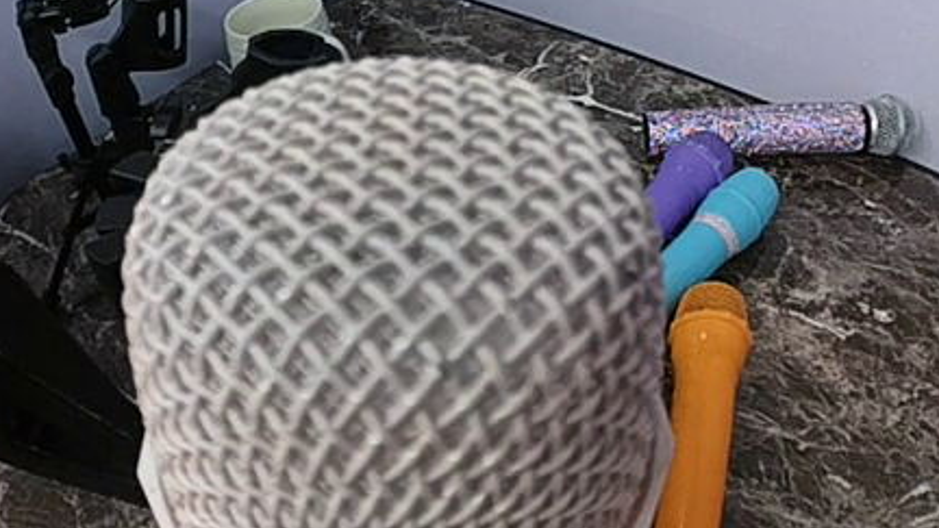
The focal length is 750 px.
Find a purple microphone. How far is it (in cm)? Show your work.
Position in the image: (696, 164)
Endpoints: (663, 162), (702, 197)
Span in pixels = √((702 - 663)² + (197 - 162)²) = 52 px
True span ≈ 3.6 cm
Distance = focal length · true span / span in pixels = 750 · 3.6 / 52 = 51.9 cm
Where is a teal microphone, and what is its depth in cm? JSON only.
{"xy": [735, 214], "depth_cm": 45.3}
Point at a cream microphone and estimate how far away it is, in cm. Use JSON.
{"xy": [396, 300], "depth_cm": 5.4}
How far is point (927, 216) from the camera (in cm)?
47.4
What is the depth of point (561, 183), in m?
0.061
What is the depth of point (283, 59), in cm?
57.9
